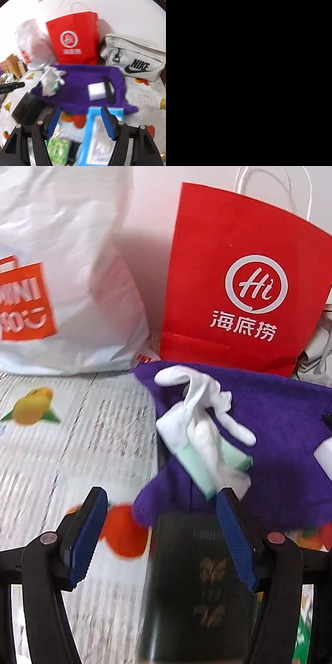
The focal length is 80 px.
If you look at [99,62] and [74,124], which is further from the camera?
[99,62]

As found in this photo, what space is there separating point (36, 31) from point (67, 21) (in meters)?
0.183

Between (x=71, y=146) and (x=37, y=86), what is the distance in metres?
0.276

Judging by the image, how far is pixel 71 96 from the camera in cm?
28.4

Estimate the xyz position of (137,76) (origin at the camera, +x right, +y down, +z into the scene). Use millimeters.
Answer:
(254, -32, 298)

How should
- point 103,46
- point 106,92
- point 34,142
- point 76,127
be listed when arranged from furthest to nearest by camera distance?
point 103,46, point 106,92, point 76,127, point 34,142

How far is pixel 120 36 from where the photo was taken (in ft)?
0.824

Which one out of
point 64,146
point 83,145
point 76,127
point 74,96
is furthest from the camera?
point 74,96

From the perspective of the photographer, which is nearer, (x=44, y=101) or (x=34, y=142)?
(x=34, y=142)

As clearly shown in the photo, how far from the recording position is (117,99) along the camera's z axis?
22.1cm

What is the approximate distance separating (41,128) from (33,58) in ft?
1.376

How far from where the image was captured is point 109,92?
235 mm

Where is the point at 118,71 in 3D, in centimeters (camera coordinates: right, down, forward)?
(14.4, -4.8, 29.3)

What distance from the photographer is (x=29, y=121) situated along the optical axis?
19.2 centimetres

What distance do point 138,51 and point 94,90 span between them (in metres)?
0.247

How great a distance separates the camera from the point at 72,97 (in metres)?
0.278

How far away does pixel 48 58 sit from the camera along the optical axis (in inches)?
16.10

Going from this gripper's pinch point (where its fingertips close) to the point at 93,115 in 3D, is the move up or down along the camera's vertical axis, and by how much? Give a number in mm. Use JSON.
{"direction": "down", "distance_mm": 32}

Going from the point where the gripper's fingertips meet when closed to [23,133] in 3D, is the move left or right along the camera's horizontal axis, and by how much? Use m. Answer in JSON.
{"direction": "left", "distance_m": 0.058}

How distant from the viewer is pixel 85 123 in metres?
0.214

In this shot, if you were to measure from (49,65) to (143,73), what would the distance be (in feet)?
1.630

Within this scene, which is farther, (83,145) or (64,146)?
(64,146)

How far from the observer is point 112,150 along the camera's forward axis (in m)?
0.108

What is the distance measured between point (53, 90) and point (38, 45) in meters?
0.270

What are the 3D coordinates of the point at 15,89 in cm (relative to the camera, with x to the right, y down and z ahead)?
(-42.4, 3.7, 35.8)

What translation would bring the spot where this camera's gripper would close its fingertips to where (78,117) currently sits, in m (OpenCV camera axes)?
(-0.010, 0.065, 0.100)

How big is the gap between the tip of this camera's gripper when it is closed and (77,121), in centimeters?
12.0
